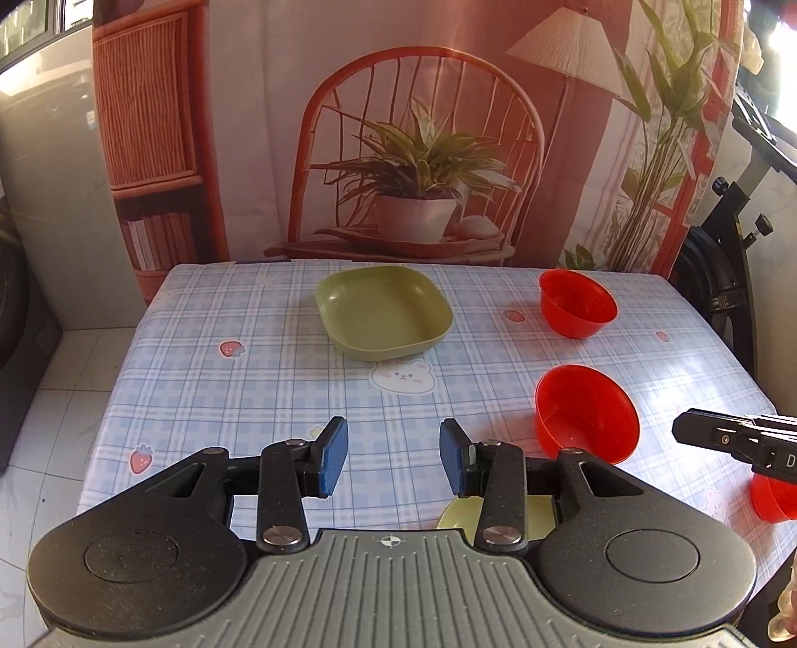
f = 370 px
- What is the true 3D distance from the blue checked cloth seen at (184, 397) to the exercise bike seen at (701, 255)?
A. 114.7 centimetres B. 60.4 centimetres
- A
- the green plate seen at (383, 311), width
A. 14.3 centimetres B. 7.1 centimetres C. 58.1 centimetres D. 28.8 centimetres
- A
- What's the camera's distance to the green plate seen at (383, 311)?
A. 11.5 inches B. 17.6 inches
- B
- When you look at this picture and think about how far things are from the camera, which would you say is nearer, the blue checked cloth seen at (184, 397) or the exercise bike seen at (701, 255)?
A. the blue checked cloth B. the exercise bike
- A
